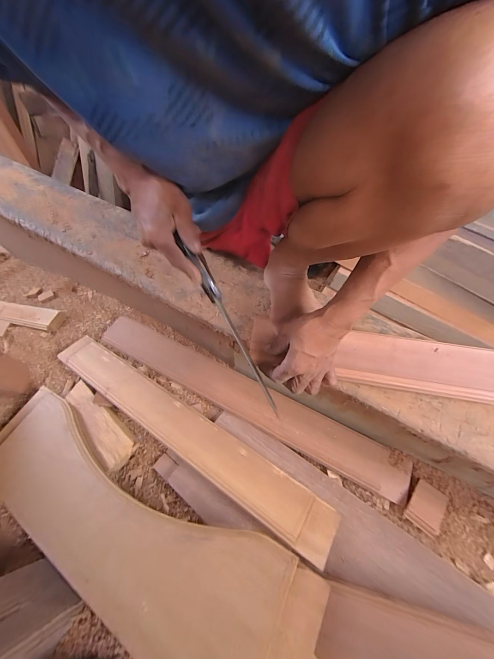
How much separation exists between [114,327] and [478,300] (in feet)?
4.011

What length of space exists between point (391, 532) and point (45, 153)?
98.89 inches

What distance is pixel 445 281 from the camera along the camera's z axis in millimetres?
1096

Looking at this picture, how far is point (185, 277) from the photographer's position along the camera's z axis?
607 millimetres

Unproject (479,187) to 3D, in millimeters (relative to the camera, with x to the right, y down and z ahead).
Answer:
(146, -92, 185)

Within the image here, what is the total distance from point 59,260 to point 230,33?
3.886 ft

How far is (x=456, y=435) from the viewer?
1.522 feet

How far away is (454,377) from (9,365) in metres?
1.358

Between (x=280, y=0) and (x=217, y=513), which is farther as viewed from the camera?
(x=217, y=513)

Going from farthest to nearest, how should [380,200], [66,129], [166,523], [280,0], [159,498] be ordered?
[66,129] → [159,498] → [166,523] → [380,200] → [280,0]

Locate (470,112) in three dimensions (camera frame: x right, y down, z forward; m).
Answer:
(0.120, -0.119, 0.155)

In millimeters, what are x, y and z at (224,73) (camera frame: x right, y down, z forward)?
(-19, -201, 210)

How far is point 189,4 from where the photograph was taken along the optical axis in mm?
165

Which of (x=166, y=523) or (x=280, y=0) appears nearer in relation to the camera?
(x=280, y=0)

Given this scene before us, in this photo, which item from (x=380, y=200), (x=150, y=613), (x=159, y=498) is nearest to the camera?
(x=380, y=200)

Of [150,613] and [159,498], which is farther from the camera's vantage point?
[159,498]

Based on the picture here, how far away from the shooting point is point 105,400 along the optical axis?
670mm

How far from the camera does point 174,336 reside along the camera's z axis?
2.552 feet

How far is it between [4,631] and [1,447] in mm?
358

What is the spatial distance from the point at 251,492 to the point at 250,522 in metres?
0.060

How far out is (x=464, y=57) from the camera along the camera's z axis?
0.147m

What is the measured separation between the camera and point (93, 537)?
500 mm

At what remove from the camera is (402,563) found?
498 mm
